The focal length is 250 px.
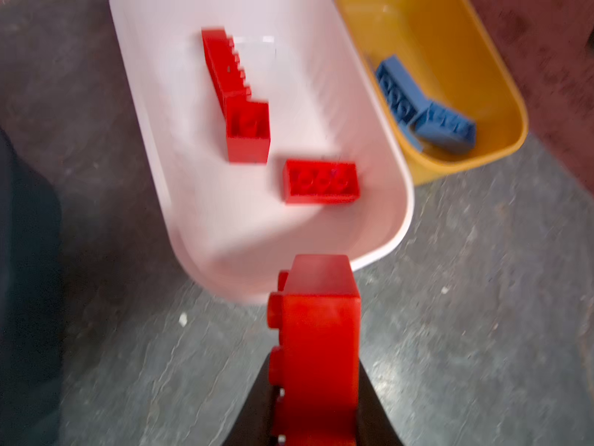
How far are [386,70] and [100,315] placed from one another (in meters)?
0.316

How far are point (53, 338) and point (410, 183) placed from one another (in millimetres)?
243

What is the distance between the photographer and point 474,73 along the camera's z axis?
0.263 metres

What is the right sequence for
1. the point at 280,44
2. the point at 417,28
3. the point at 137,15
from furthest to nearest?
the point at 417,28 → the point at 280,44 → the point at 137,15

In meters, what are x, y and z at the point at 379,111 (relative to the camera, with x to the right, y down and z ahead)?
(0.064, -0.081, 0.191)

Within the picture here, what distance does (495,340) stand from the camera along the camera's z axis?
237mm

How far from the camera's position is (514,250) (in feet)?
0.889

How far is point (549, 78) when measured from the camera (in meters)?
0.338

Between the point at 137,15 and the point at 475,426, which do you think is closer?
the point at 137,15

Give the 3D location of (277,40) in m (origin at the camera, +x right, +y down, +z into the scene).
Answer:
(-0.019, -0.175, 0.258)

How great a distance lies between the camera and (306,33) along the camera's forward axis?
0.238 meters

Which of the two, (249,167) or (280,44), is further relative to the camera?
(280,44)

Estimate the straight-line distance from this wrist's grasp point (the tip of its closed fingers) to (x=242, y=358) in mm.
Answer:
112

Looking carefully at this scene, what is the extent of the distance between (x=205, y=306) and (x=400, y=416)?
0.178 metres

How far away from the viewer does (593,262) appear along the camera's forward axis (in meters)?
0.294

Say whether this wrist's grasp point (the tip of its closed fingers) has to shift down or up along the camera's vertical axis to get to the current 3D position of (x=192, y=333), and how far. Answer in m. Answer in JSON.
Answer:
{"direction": "down", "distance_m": 0.024}

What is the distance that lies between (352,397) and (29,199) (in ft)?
0.606

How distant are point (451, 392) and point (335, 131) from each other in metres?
0.246

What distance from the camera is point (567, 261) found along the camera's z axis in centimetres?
28.4

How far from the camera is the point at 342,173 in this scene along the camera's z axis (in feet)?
0.714

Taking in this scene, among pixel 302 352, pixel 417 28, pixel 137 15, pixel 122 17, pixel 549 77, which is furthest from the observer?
pixel 549 77

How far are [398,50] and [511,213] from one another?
0.231m

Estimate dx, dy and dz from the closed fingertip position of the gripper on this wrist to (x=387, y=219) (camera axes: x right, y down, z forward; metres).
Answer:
(0.065, -0.053, 0.093)

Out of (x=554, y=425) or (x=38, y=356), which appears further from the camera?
(x=554, y=425)

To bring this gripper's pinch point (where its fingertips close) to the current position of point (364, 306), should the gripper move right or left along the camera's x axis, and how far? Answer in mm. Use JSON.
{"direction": "right", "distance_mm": 55}

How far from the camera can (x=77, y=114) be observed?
0.680 feet

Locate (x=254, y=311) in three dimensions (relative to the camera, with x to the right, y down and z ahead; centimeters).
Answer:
(-3.3, 6.4, 19.8)
